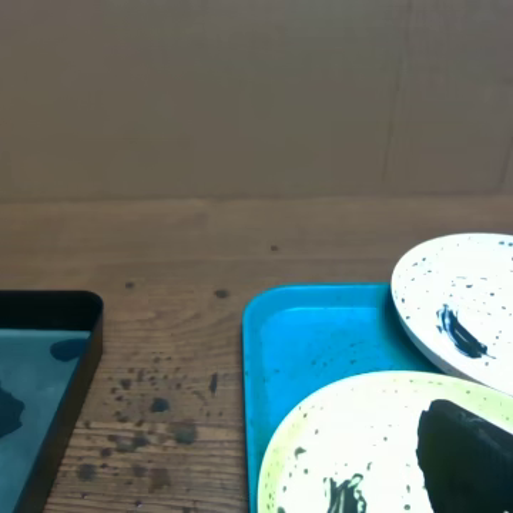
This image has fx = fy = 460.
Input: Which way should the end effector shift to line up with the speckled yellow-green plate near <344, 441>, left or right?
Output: Right.
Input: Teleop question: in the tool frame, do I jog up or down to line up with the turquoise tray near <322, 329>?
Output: Down.
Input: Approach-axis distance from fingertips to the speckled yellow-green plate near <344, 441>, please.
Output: 129 mm.
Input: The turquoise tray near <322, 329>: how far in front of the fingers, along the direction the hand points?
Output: 237 mm.
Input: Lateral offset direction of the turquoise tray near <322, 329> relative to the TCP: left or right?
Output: Right.
